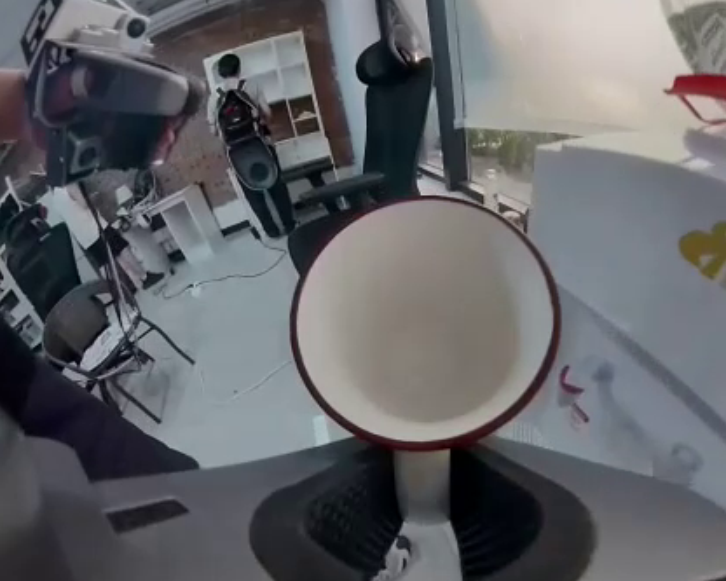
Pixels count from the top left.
distance camera the spot at (210, 191)
In mm, please. A rough figure will do.

2936 millimeters

Give a pixel on the cup, and its distance along the optical axis in mm. (Use 'can't see it' if it's out of view.)

(423, 320), 94 millimeters

